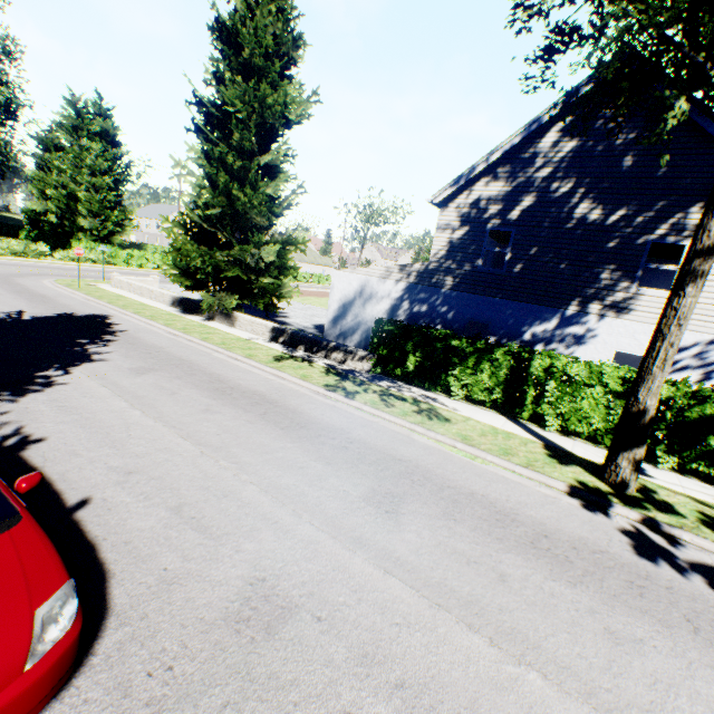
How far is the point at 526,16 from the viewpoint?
5.34 meters

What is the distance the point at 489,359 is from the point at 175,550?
1052 centimetres

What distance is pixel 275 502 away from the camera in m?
5.61

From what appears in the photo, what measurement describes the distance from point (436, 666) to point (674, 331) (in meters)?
7.16

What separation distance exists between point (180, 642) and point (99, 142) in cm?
7818

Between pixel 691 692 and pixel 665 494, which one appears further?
pixel 665 494

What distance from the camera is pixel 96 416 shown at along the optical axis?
728 centimetres

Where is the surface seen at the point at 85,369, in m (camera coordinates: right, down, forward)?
(-7.26, 0.34, 9.54)

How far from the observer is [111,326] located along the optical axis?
1427 centimetres

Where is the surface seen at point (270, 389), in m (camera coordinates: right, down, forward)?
(-2.50, 0.95, 10.30)

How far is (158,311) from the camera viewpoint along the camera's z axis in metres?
18.0

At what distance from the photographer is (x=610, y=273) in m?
11.8

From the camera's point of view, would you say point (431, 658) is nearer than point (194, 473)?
Yes

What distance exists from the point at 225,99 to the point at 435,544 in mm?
18189

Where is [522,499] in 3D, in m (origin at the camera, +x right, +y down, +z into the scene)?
(3.18, 2.73, 6.84)

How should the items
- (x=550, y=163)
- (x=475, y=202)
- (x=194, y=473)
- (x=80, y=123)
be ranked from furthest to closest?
(x=80, y=123), (x=475, y=202), (x=550, y=163), (x=194, y=473)

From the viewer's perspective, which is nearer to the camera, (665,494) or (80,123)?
(665,494)

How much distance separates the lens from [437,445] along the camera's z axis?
852cm

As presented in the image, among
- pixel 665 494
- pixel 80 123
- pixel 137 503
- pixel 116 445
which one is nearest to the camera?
pixel 137 503

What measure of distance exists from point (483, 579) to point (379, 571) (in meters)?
1.42

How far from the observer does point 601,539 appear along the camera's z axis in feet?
19.8

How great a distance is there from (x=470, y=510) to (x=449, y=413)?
14.5 feet

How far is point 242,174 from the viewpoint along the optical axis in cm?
1608
